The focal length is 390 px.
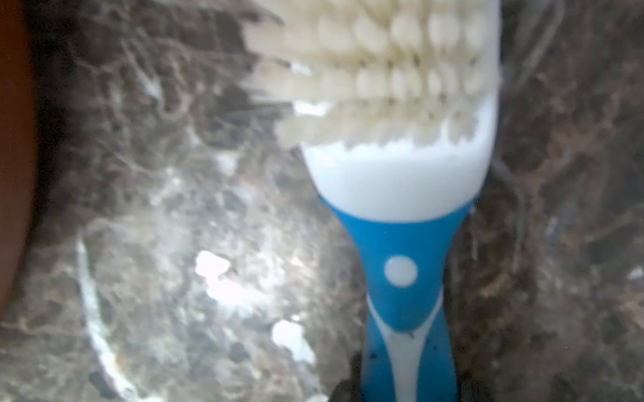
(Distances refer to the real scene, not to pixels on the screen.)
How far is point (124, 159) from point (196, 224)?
0.068 feet

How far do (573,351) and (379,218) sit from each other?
2.34 inches

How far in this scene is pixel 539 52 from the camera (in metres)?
0.069

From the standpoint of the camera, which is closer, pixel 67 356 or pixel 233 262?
pixel 233 262

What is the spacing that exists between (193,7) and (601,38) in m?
0.083

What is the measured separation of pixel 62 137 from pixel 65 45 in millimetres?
19

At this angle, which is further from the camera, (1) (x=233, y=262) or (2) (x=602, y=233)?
(1) (x=233, y=262)

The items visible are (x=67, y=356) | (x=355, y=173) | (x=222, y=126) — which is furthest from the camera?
(x=67, y=356)

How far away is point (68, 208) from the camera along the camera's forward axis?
107mm

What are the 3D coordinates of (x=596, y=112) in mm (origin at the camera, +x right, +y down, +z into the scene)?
(56, -17, 68)

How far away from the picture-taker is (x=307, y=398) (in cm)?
10.6

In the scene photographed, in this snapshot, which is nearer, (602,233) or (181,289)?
(602,233)

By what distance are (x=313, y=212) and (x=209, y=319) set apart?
0.038 meters

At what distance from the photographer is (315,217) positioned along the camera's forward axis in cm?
9.1

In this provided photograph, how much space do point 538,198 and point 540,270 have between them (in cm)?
1.6

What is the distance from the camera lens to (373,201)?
0.224 ft

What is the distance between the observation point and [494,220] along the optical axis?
80mm

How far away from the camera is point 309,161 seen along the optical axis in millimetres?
70

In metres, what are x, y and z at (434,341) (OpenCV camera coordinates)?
(0.023, 0.026, 0.077)

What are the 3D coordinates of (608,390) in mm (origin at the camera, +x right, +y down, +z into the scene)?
(69, 43, 84)

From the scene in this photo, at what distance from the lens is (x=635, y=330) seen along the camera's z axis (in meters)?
0.078

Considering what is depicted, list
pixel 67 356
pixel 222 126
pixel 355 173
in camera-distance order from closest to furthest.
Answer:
pixel 355 173 < pixel 222 126 < pixel 67 356

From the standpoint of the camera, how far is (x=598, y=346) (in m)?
0.082
